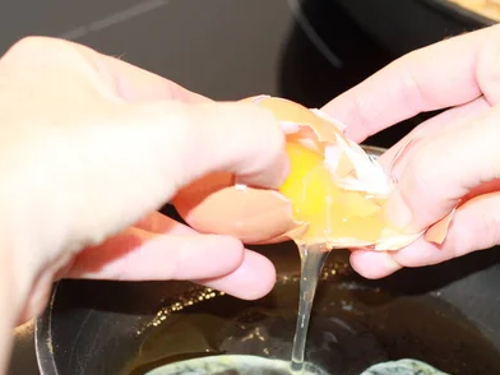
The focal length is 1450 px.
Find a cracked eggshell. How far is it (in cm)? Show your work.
Position in the image: (273, 205)
Edge pixels: (174, 200), (449, 216)
Size in pixels = √((449 - 174)² + (216 - 200)²) = 275 px
True size ≈ 7.6 cm
Distance from the camera = focal length · true size / size in pixels = 1450 · 7.6 / 275 = 40.1 cm
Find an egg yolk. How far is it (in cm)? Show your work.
Position in the image: (328, 203)
Edge pixels: (287, 154), (371, 242)
Size in pixels = √((371 - 287)² + (242 - 154)²) = 122 px
True size ≈ 3.4 cm
Distance from the camera = focal length · true size / size in pixels = 1450 · 3.4 / 122 = 40.4 cm
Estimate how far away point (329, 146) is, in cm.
40.2
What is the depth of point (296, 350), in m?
0.44
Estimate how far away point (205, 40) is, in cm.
53.2
